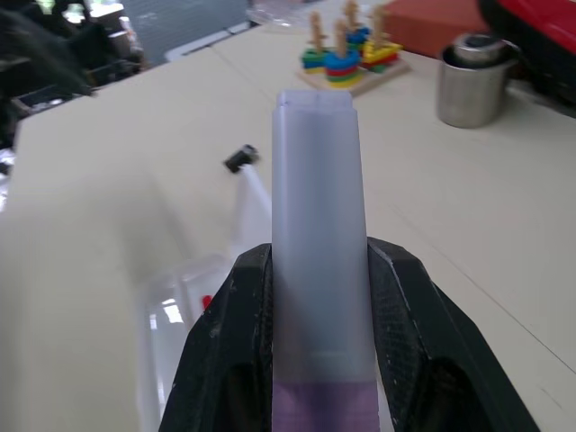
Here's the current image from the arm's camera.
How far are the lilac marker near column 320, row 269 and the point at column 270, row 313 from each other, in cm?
1.7 centimetres

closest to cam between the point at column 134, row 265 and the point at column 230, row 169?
The point at column 134, row 265

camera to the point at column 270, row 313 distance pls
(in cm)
8.0 centimetres

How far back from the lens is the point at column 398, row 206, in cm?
33.5 centimetres

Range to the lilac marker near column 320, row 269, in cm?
8.7 centimetres

